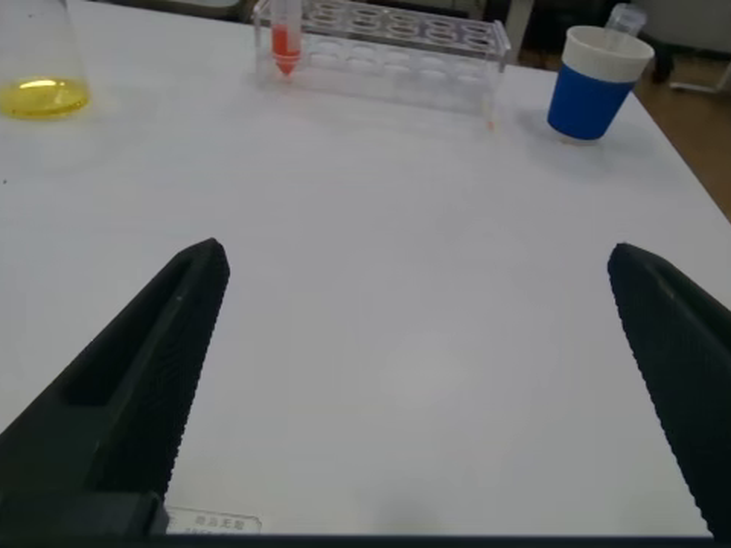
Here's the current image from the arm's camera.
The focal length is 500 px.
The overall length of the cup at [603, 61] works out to 4.0 in.
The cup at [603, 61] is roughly 2.5 in across.
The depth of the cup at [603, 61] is 16.8 in.
